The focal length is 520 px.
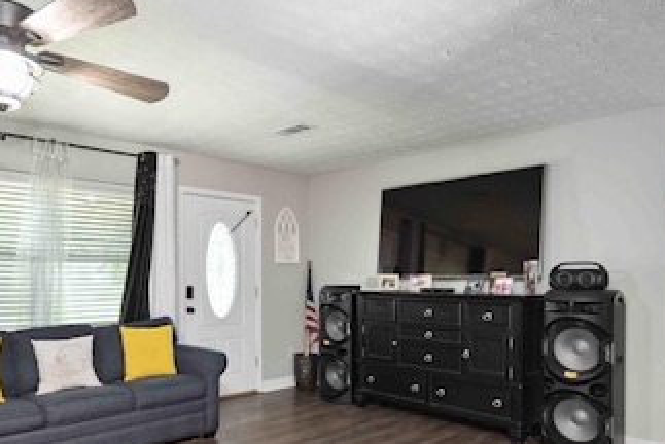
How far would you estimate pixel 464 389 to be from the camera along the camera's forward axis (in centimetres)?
430

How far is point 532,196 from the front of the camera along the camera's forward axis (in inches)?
179

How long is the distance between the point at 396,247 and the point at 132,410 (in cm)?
300

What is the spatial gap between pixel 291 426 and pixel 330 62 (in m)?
2.84

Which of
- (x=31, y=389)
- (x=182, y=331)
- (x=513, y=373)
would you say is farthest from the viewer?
(x=182, y=331)

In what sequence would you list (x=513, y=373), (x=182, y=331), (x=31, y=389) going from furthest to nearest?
(x=182, y=331) → (x=513, y=373) → (x=31, y=389)

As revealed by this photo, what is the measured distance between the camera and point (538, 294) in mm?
4414

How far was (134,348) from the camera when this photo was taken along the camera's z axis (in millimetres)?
3808

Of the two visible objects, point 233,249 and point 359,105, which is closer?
point 359,105

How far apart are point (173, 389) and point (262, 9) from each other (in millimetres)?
2584

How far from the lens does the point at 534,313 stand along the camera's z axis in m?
4.26

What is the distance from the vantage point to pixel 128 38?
8.67 feet

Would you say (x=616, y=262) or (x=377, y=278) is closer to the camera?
(x=616, y=262)

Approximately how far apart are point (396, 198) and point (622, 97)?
2.09m

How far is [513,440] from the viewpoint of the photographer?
12.9 feet

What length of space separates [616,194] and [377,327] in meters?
2.14

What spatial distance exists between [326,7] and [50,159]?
9.01ft

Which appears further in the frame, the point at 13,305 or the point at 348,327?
the point at 348,327

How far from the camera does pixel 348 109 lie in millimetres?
3927

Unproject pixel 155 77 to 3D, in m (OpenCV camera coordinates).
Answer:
(-1.08, -0.86, 3.15)

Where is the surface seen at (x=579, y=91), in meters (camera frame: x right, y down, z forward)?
(1.54, -0.80, 3.73)

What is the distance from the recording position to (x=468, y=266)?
15.9 feet

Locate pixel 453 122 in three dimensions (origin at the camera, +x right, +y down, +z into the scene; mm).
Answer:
(895, -738, 4341)
